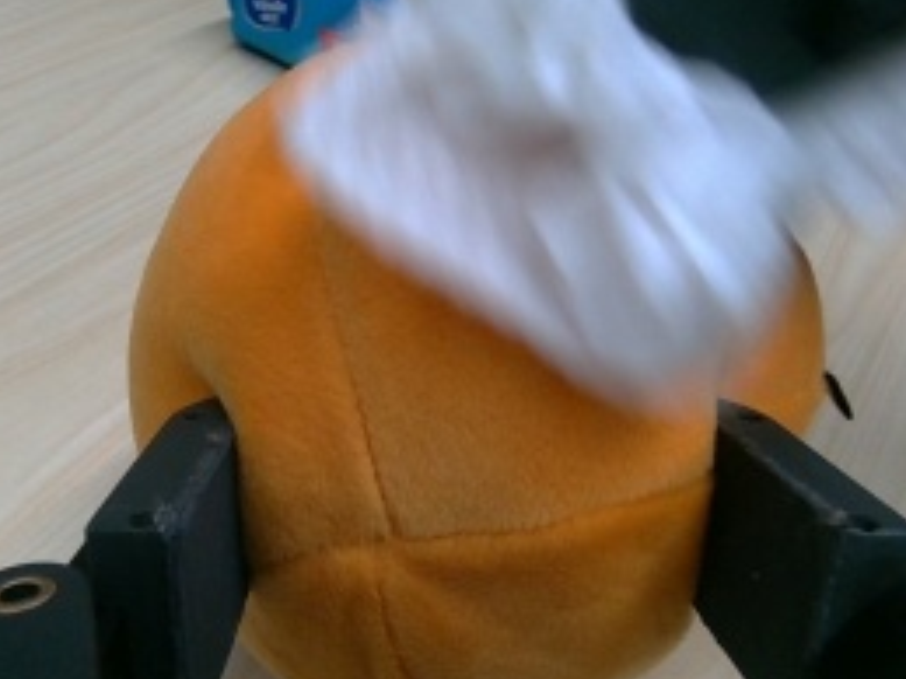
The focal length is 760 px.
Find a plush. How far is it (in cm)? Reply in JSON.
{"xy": [473, 505], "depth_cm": 8.1}
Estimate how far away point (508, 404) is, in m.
0.081
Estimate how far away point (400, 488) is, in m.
0.082
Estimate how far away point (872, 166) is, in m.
0.078
